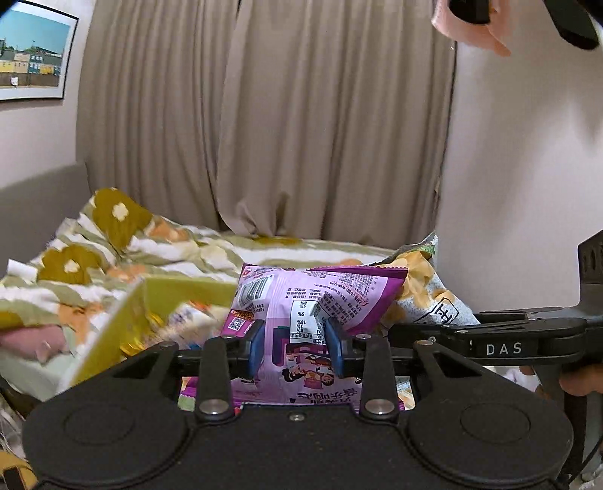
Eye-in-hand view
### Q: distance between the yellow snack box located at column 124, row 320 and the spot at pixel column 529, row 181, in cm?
129.4

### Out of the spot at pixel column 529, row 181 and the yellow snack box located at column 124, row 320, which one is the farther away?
spot at pixel column 529, row 181

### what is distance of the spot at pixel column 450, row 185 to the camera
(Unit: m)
1.329

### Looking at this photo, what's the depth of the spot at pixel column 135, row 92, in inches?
44.2

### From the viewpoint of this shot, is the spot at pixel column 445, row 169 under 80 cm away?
no

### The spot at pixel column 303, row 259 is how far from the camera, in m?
1.226

